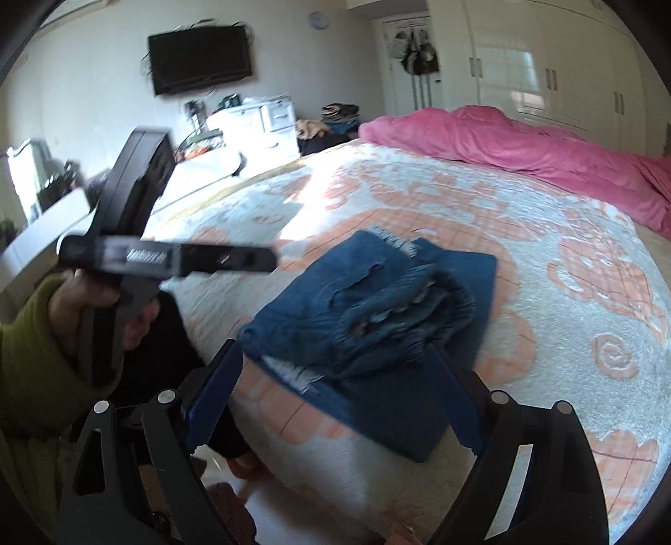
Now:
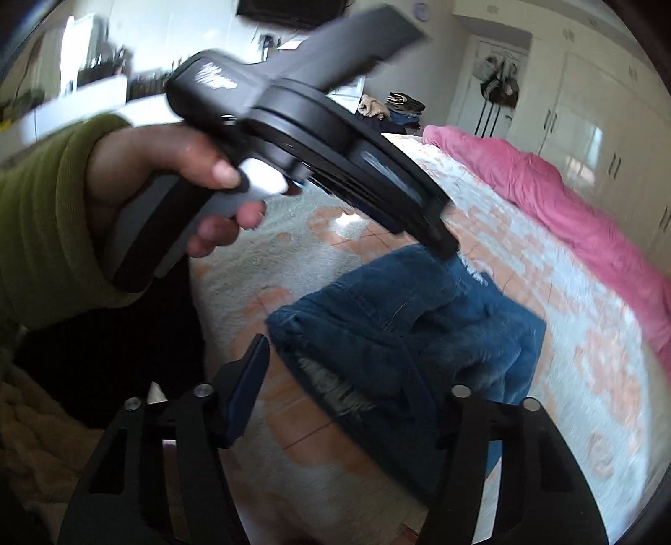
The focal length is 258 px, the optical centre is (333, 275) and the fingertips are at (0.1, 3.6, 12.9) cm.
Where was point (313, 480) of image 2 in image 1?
[310, 456]
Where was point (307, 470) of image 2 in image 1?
[301, 447]
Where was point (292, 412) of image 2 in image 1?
[276, 404]
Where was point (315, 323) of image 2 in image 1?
[257, 329]
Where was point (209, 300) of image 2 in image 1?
[203, 346]
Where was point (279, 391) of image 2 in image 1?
[263, 391]
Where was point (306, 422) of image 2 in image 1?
[287, 408]
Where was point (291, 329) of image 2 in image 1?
[246, 340]
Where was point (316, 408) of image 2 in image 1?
[291, 395]
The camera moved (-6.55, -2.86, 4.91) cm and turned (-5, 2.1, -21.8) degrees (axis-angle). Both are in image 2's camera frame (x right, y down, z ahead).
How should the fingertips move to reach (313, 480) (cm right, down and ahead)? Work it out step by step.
Same point in image 1: (310, 456)
Lens distortion: too large to triangulate
Estimated depth ~ 12.7 cm
Right of the camera ~ -1.3 cm
Down from the camera ~ 13.2 cm
Offset = (right, down, depth) - fingertips = (-1.3, 13.2, 12.7) - (0.1, 3.6, 12.9) = (-1.4, 9.6, -0.2) cm
Between the fingers? no
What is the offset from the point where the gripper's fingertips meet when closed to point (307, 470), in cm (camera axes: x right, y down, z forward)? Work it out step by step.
Same point in image 1: (301, 447)
Lens distortion: too large to triangulate
Estimated depth ~ 13.2 cm
Right of the camera ~ -1.7 cm
Down from the camera ~ 12.7 cm
Offset = (right, down, depth) - fingertips = (-1.7, 12.7, 13.2) - (0.1, 3.6, 12.9) = (-1.8, 9.1, 0.3) cm
Between the fingers? no
